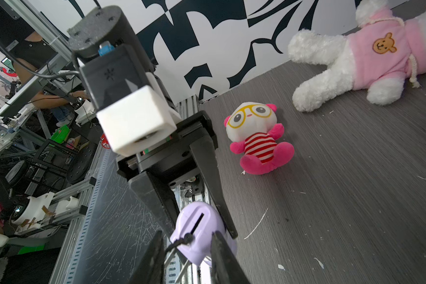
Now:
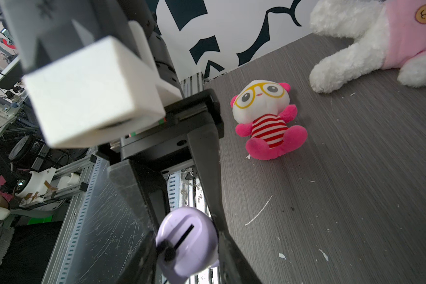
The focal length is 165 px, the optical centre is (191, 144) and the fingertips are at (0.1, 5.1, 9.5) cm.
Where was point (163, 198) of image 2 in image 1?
[174, 207]
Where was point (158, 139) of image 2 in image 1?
[166, 153]
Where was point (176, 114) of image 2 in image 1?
[178, 132]
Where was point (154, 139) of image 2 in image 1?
[163, 153]
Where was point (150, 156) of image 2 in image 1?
[161, 168]
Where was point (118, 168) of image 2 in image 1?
[138, 179]
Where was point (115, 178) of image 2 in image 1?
[136, 187]
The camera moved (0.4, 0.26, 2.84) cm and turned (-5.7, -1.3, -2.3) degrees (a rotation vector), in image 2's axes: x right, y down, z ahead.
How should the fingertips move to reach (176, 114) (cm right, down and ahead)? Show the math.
In image 1: (178, 132)
Lens distortion: small
With the camera's turn undone = (178, 132) rotated by (5.7, 1.3, 2.3) degrees = (182, 115)
Parallax in x = 182 − 176 = 6 px, too small to triangulate
Depth ≈ 13.0 cm
Right of the camera ≈ -1.2 cm
Down from the camera ≈ -2.2 cm
From the fingertips = (right, down, depth) − fingertips = (-1.2, -2.2, 13.0) − (0.1, 5.1, 9.5) = (-1.3, -7.3, 3.5) cm
Is that point where the fingertips would close? no
